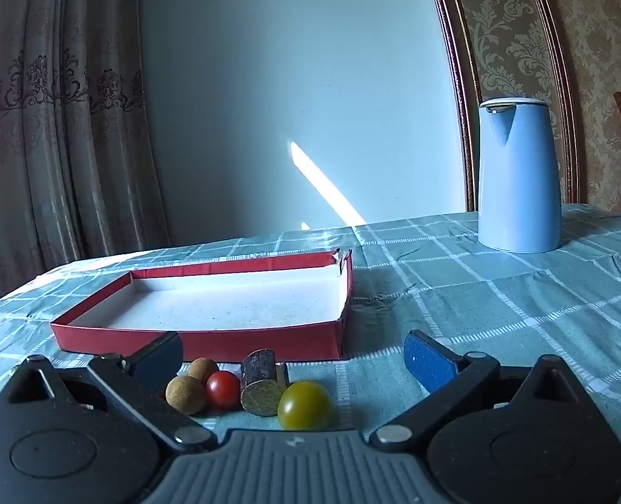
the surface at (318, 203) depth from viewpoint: 123.3 centimetres.
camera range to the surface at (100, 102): 108.7 centimetres.
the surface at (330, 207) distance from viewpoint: 122.5 centimetres.
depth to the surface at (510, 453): 4.6 centimetres.
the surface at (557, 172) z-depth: 41.4 centimetres.
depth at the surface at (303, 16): 104.5 centimetres.
